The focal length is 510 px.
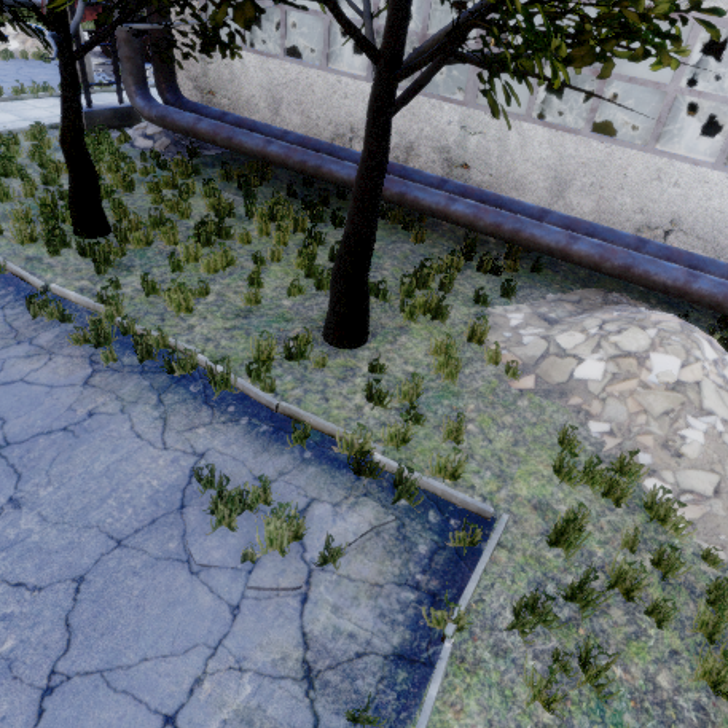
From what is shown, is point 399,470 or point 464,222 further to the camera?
point 464,222

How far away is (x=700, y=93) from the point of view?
8574 mm

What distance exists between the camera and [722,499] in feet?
20.0

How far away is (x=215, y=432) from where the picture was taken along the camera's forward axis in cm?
647

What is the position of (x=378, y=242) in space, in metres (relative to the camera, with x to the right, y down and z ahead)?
(0.35, -2.71, 11.04)

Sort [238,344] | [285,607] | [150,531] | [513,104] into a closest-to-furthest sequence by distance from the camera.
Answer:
[285,607] < [150,531] < [238,344] < [513,104]

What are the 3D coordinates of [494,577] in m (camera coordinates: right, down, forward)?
(1.34, 2.12, 5.29)

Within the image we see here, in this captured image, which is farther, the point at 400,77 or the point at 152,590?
the point at 400,77

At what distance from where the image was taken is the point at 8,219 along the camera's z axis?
10145mm

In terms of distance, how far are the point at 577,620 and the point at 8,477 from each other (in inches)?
232

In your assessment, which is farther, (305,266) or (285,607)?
(305,266)

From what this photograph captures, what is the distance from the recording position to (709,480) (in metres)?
6.25

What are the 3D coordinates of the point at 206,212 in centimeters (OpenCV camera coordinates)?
(-342, -338, 1131)

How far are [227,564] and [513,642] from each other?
2.75m

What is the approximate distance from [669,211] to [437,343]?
630cm

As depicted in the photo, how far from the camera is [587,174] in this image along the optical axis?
10.3 meters

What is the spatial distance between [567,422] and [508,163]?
22.2 ft

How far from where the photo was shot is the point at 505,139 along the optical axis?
1084 cm

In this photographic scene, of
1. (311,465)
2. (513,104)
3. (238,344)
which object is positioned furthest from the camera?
(513,104)

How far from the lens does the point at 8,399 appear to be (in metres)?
6.62

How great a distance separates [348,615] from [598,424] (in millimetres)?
4339

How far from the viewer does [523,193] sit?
11270 mm

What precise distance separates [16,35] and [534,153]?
73.8 feet
